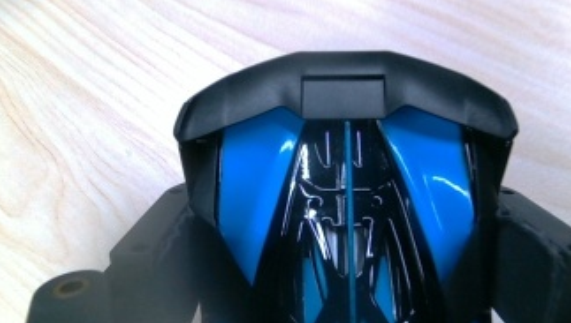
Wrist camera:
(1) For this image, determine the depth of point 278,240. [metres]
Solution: The camera is 0.079 metres from point 278,240.
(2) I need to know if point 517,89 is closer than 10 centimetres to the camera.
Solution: no
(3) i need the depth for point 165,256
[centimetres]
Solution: Point 165,256 sits about 6.9 centimetres away.
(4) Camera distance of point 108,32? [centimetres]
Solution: Depth: 19.4 centimetres.
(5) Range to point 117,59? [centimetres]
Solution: Close to 18.6 centimetres.
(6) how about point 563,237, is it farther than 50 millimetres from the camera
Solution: yes
